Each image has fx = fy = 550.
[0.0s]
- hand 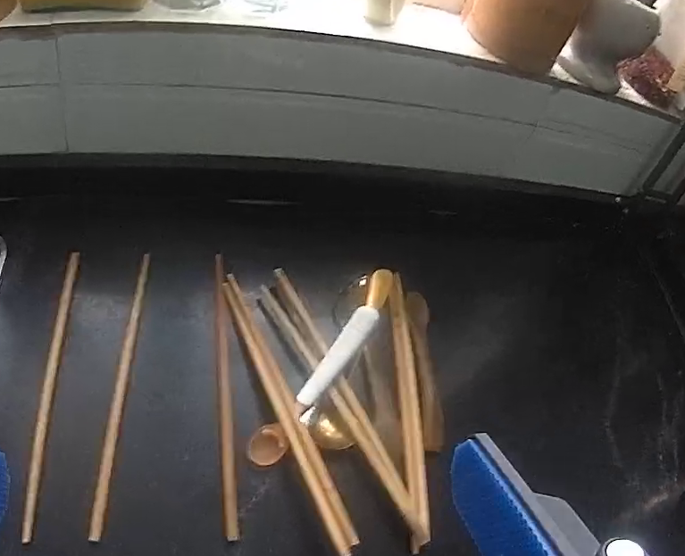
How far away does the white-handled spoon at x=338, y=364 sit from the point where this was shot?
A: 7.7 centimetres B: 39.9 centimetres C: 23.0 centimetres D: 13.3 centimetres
B
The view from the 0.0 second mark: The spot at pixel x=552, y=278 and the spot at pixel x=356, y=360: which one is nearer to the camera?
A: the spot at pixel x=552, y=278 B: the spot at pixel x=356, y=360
B
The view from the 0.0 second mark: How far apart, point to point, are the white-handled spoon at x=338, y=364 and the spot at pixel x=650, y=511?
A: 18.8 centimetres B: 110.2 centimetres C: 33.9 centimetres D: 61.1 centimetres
C
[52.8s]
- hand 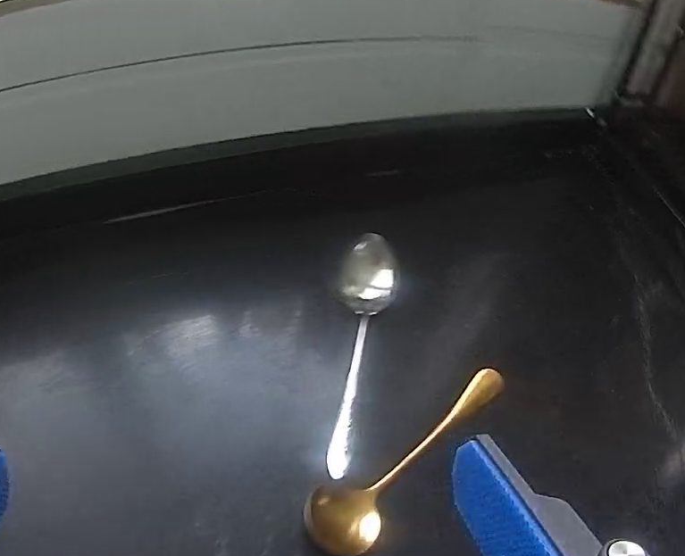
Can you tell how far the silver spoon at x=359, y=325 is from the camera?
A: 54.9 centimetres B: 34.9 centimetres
B
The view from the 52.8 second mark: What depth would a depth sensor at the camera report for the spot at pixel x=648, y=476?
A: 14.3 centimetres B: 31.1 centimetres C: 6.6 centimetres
B
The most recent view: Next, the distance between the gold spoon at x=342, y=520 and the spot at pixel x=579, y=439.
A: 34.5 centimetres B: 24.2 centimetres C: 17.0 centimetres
C
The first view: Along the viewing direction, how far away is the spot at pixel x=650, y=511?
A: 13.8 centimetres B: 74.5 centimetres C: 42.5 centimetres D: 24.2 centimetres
C
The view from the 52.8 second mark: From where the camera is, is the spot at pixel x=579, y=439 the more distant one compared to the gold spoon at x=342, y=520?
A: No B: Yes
B
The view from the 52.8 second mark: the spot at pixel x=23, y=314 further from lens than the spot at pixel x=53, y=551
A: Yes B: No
A
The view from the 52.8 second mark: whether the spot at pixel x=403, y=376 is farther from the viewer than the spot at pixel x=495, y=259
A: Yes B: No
B
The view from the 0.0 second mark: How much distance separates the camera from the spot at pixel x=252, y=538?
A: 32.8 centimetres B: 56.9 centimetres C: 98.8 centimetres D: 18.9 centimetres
A
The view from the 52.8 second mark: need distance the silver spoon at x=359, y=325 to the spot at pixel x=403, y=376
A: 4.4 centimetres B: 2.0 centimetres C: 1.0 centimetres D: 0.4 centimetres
A
